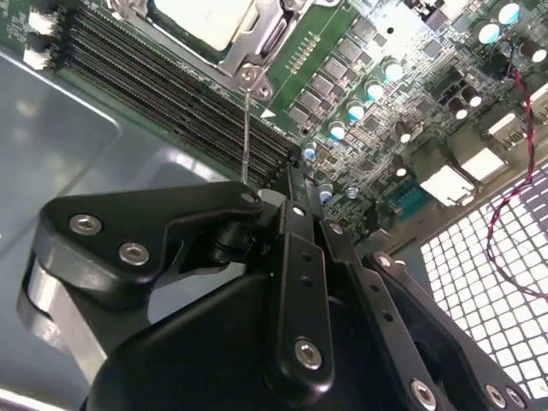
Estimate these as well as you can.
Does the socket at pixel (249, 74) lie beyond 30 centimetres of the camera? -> No
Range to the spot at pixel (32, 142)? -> About 16.3 centimetres
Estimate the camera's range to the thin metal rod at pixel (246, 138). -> About 19.8 centimetres
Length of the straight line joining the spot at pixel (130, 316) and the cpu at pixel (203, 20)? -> About 14.3 centimetres
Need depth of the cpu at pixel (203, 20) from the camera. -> About 16.0 centimetres
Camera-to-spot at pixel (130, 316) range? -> About 6.9 centimetres
